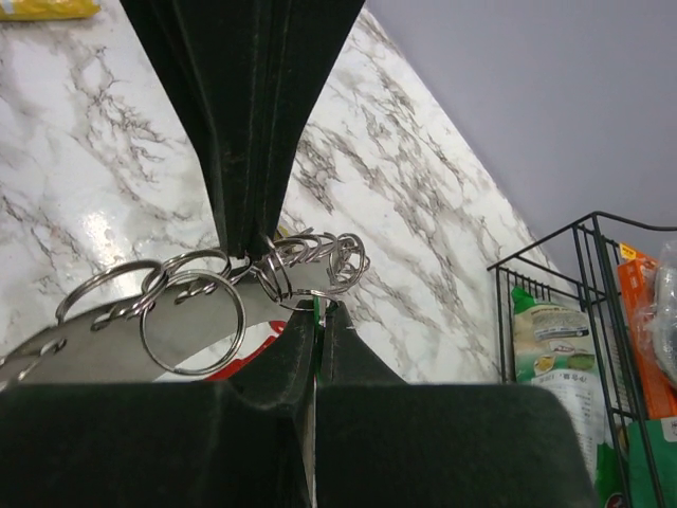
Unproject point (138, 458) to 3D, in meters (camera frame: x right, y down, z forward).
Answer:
(-0.015, 0.015, 0.030)

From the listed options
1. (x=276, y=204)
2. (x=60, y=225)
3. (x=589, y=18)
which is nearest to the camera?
(x=276, y=204)

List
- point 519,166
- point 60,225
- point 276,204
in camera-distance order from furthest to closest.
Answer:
1. point 519,166
2. point 60,225
3. point 276,204

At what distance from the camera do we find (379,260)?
52.8 centimetres

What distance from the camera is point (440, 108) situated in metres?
0.729

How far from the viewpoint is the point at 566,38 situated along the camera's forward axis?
0.558 meters

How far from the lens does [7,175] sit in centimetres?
39.0

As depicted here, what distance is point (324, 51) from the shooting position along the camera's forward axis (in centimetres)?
7.7

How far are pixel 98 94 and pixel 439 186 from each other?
0.465 m

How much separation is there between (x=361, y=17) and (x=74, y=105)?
1.719 feet

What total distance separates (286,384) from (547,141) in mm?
664

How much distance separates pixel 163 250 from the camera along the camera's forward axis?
0.420m

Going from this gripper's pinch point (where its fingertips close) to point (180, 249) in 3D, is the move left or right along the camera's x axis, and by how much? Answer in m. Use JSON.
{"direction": "left", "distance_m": 0.160}

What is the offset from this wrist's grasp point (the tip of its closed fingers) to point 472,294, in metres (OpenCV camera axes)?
(0.185, 0.033, 0.419)

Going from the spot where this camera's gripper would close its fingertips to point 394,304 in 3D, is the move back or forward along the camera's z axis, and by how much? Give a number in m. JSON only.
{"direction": "forward", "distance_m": 0.359}

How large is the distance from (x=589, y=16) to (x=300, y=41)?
0.625 metres

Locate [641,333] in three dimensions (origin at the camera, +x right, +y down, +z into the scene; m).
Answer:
(0.282, 0.073, 0.386)

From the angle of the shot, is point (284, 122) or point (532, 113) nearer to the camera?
point (284, 122)

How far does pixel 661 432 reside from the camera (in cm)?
35.0

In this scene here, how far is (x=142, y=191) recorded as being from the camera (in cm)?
43.8

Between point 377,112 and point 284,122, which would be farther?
point 377,112

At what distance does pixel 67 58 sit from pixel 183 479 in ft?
1.918

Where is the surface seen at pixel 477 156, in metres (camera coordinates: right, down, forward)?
(0.235, -0.172, 0.714)

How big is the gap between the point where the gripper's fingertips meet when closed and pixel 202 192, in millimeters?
364

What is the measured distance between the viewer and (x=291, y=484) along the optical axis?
6.7 cm

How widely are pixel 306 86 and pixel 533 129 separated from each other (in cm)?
64.8

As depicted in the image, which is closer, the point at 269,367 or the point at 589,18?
the point at 269,367
